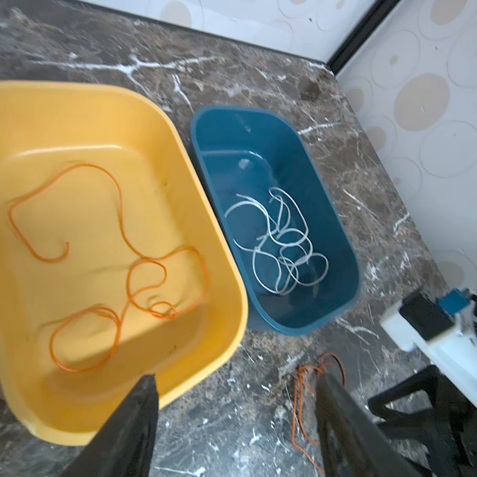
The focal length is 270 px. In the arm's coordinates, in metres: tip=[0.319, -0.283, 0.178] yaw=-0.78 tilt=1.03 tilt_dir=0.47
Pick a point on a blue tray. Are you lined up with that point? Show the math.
Blue tray: at (338, 232)
Going straight down, the gripper lands at: (142, 391)
Error right in the picture ≈ 0.196 m
Error up in the picture ≈ 0.157 m
Picture right, in the arm's axes = (cos(yaw), sin(yaw)) = (cos(-0.78), sin(-0.78)) = (0.711, -0.703)
Picture up, in the arm's axes = (-sin(yaw), cos(yaw)) = (0.703, 0.711)
Move = error right × picture right + error up × picture up = 0.196 × (0.711, -0.703) + 0.157 × (0.703, 0.711) = (0.250, -0.026) m
Target = tip + move = (0.319, -0.283) + (0.250, -0.026) = (0.569, -0.309) m
Length of the move = √(0.250² + (-0.026)²) = 0.251 m
Lined up (within 0.02 m)? 0.251 ≥ 0.02, so no
